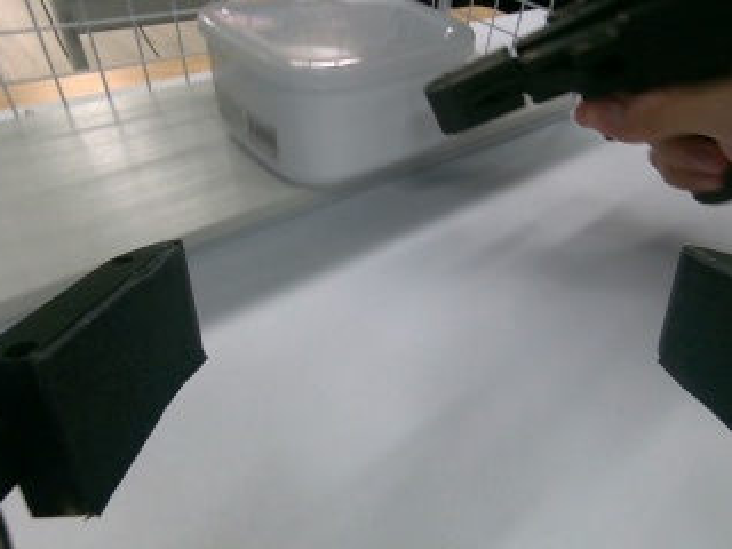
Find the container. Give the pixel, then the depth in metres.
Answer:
[332,94], 0.233 metres

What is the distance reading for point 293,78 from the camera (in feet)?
0.742

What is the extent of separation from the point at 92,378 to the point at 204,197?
191 millimetres

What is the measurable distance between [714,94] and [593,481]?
0.153 m

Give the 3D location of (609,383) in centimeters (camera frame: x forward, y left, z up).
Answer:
(19.7, -10.0, -4.5)

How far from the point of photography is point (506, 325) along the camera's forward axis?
0.713ft

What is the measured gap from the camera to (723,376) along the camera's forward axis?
0.078 meters

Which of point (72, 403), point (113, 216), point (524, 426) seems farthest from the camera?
point (113, 216)

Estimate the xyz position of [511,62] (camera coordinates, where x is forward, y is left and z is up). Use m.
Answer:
(0.206, -0.062, 0.090)

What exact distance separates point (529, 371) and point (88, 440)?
0.554 ft

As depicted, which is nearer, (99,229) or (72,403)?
(72,403)

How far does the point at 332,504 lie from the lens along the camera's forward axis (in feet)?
0.519

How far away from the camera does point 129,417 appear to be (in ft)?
0.247

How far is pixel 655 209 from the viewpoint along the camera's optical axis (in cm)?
29.1

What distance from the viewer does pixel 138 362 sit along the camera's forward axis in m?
0.078

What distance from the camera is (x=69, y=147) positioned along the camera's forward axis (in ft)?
0.904

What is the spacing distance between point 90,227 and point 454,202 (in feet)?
0.602

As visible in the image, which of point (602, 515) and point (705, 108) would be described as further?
point (705, 108)
